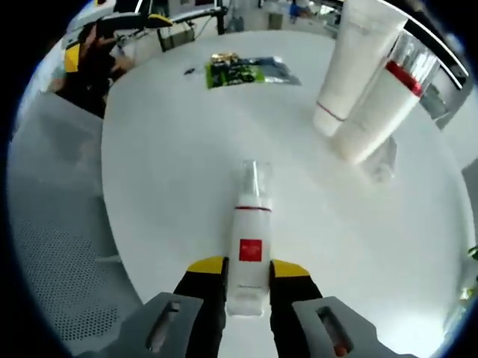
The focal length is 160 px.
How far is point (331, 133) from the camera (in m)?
0.171
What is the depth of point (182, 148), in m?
0.163
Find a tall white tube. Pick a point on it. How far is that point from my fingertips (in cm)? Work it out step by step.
Where the fingertips would meet: at (261, 251), depth ≈ 12.8 cm
Tall white tube: at (249, 253), depth ≈ 9.5 cm
Ahead = object depth - fingertip depth = 9.5 - 12.8 = -3.3 cm
Right of the fingertips ≈ -1.1 cm
Down from the fingertips ≈ -1.3 cm
Total distance = √(ahead² + right² + down²) = √((-3.3)² + (-1.1)² + (-1.3)²) = 3.7 cm
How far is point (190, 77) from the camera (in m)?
0.228
